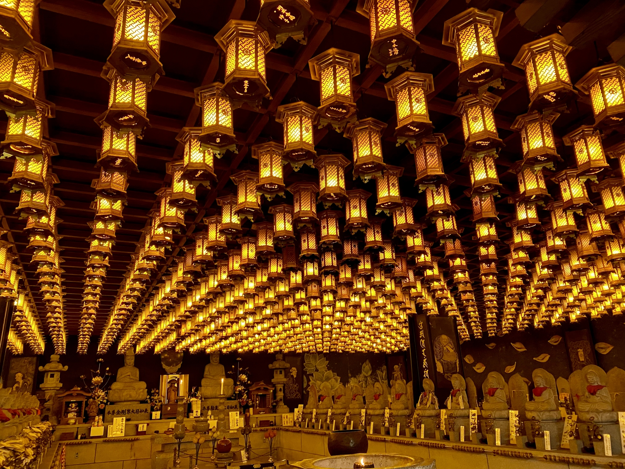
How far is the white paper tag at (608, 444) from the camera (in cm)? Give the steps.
Opposite edges: (606, 433), (608, 456)
Physical size ≈ 30.8 cm
Size in pixels = √((608 - 606)² + (456 - 433)²) = 23 px
Focal length ≈ 470 px
Distance from the camera = focal length × physical size / size in pixels = 470 × 30.8 / 23 = 629.4 cm
